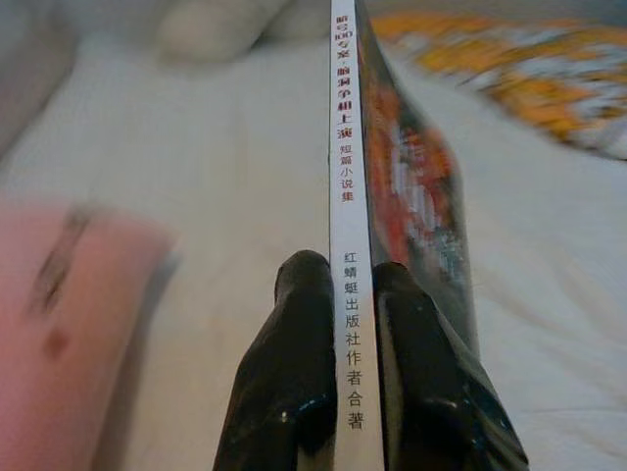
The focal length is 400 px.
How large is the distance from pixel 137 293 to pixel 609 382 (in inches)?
14.23

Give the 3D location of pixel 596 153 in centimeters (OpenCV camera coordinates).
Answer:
(39.7, -12.0, 57.2)

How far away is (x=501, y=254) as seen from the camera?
41.4 centimetres

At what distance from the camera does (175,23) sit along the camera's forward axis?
86.4cm

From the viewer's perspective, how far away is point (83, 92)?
0.797 metres

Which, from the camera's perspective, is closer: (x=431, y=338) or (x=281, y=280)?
(x=431, y=338)

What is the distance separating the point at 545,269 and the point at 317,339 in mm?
398

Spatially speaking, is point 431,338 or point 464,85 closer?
point 431,338

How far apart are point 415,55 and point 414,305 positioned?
100.2 cm

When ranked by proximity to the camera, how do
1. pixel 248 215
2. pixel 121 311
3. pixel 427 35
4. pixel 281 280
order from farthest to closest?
pixel 427 35 → pixel 248 215 → pixel 121 311 → pixel 281 280

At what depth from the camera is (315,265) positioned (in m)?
0.091

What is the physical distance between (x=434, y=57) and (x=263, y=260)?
0.769 meters

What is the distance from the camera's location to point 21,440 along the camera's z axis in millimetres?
177

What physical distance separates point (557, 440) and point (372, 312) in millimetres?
265

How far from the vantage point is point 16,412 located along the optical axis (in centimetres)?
18.1

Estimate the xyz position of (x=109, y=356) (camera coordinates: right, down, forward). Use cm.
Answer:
(-12.8, 7.3, 24.5)

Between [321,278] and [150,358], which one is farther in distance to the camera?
[150,358]

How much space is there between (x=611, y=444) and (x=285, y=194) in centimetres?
38.4

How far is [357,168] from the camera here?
0.107 metres

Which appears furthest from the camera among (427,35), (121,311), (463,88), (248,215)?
(427,35)

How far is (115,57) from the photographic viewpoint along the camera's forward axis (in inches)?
37.28

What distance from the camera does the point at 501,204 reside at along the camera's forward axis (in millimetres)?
485

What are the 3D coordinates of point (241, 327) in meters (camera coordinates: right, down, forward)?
(-0.065, 0.076, 0.340)
